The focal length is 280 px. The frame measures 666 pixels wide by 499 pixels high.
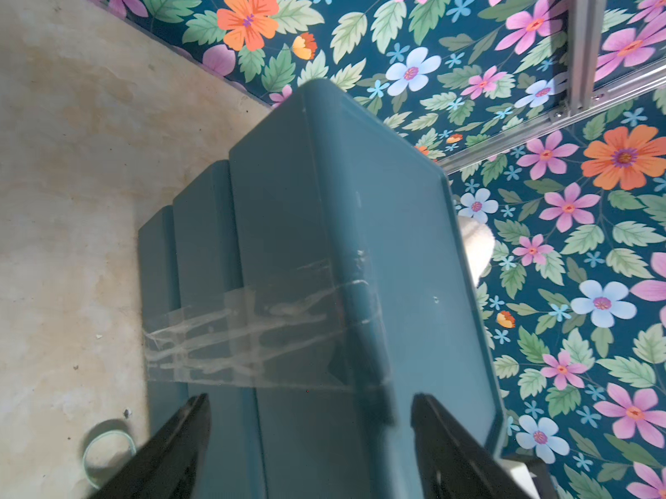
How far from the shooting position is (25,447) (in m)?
0.167

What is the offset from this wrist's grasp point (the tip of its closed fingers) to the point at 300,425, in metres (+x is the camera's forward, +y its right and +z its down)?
(0.024, -0.009, 0.019)

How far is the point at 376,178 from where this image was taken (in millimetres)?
142

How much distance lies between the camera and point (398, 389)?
0.363 ft

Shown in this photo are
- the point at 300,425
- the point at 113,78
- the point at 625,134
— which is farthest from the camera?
the point at 625,134

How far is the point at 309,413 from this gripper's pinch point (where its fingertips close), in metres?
0.025

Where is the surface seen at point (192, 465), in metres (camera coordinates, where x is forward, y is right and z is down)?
(0.080, -0.042, 0.060)

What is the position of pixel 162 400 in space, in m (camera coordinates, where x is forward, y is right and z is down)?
(0.202, -0.129, 0.107)

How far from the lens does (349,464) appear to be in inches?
4.10

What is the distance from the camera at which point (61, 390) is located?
0.186 meters

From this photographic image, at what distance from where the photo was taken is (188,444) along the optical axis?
77 millimetres

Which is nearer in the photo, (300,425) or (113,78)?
(300,425)

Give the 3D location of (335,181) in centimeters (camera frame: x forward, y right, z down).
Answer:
(11.7, 0.1, -2.7)

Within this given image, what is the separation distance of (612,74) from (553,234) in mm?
294

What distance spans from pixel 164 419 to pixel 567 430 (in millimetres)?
797

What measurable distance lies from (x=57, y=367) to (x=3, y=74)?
21.7cm

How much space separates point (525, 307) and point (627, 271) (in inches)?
7.22

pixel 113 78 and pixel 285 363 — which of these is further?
pixel 113 78

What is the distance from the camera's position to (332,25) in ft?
1.208

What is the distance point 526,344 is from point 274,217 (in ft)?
2.489

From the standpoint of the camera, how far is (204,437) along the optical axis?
8.8cm

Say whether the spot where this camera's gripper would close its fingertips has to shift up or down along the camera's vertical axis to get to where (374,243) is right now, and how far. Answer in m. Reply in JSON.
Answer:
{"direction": "up", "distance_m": 0.053}

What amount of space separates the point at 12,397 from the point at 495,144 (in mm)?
882

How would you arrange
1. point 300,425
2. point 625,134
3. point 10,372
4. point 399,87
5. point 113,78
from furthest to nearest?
point 625,134, point 399,87, point 113,78, point 10,372, point 300,425

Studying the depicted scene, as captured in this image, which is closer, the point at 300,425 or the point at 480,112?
the point at 300,425

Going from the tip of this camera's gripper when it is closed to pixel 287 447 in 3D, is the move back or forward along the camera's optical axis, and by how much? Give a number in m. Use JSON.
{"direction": "forward", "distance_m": 0.028}

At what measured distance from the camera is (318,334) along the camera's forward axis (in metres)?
0.114
